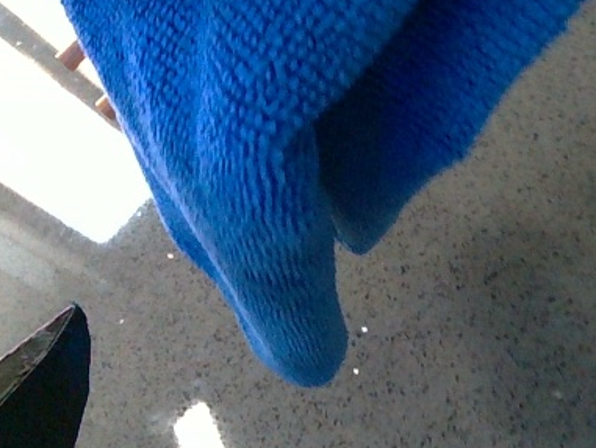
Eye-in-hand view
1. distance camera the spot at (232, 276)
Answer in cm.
Around 11.2 cm.
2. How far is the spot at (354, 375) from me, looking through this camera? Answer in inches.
Roughly 12.1 in.
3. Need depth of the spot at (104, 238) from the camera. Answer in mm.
I'd estimate 522 mm.
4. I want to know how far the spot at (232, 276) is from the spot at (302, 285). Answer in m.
roughly 0.013 m
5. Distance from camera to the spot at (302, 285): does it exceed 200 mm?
No.
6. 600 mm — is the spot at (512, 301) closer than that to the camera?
Yes.
